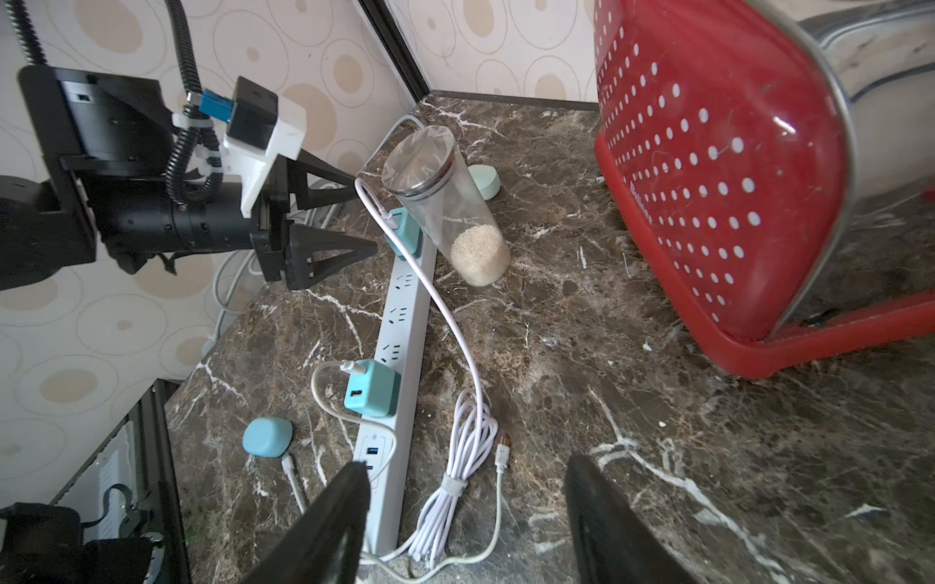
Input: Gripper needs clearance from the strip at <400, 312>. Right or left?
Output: right
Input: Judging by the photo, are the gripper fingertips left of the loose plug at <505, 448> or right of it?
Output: left
